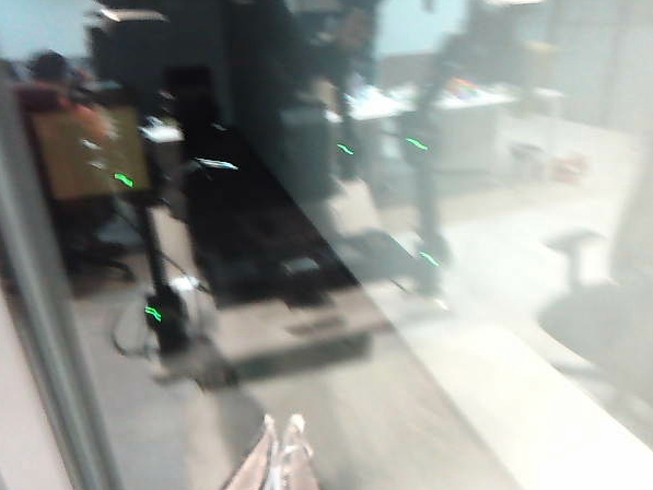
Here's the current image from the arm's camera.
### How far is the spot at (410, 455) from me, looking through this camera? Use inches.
It's about 32.2 in away.

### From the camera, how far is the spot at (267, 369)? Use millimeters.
The camera is 1036 mm from the spot at (267, 369).

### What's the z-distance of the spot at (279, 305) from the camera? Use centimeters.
Estimated at 122.2 cm.

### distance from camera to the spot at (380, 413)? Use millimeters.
The spot at (380, 413) sits about 903 mm away.

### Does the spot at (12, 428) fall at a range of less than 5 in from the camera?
No

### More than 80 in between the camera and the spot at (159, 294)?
No

